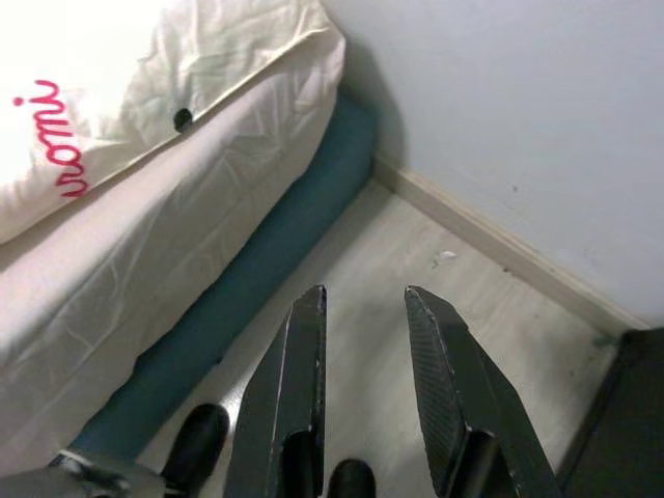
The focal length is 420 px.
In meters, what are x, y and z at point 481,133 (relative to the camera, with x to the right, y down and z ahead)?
(0.180, -0.135, 0.521)

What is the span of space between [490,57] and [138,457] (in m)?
0.711

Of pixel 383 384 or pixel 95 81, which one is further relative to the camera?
pixel 383 384

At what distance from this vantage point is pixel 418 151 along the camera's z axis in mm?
647

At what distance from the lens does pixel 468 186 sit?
62.9cm

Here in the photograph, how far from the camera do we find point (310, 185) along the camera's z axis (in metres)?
0.565

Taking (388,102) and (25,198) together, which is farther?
(388,102)

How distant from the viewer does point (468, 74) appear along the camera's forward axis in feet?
1.517

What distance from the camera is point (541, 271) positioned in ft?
2.173

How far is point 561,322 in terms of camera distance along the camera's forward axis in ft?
2.293

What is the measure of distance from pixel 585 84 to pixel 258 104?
30.5 cm

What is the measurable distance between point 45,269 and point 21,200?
0.182ft

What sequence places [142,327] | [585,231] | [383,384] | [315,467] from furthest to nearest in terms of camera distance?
[383,384], [585,231], [142,327], [315,467]

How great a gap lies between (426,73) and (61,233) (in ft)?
1.369

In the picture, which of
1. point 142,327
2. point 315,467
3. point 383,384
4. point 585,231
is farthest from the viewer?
point 383,384

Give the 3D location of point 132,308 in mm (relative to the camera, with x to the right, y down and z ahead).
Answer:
(-204, 66, 419)

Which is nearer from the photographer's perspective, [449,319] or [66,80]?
[449,319]

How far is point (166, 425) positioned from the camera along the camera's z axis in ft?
2.117

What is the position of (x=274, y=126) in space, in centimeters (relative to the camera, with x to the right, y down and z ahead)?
(-6.4, -12.1, 43.7)

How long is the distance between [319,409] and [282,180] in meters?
0.461

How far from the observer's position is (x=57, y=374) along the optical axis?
1.270ft

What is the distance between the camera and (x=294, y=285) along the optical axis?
2.382 feet

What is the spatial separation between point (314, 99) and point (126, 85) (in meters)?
0.191
